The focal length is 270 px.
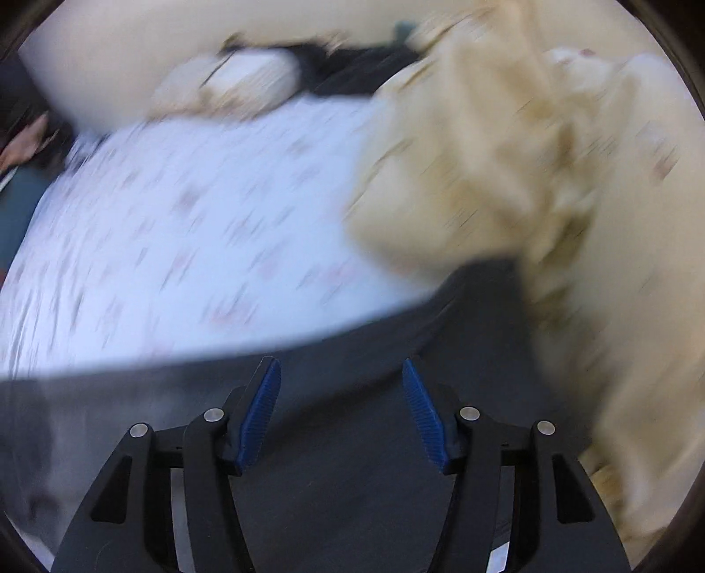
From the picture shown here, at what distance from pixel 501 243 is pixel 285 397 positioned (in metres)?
0.202

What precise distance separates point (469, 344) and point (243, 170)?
38.9 centimetres

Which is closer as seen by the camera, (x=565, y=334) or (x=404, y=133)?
(x=565, y=334)

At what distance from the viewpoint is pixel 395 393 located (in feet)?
0.663

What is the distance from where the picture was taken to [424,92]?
0.602 ft

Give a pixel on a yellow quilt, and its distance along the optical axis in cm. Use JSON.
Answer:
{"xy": [528, 176], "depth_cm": 14.2}

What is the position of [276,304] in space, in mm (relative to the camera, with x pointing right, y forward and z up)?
(-61, 248, -7)

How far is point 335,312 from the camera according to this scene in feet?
0.793

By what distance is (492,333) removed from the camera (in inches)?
8.72

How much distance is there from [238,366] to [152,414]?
10.0 cm

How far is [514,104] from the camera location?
0.134m

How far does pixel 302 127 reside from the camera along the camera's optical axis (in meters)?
0.457

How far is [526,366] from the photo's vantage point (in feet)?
0.671

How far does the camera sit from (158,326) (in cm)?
23.5

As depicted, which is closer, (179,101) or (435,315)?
(435,315)

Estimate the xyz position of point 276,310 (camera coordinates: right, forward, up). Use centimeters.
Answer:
(-6.0, 24.4, -1.3)

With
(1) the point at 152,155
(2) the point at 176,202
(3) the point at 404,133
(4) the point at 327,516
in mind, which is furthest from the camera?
(1) the point at 152,155

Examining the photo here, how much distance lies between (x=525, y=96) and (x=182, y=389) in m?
0.367
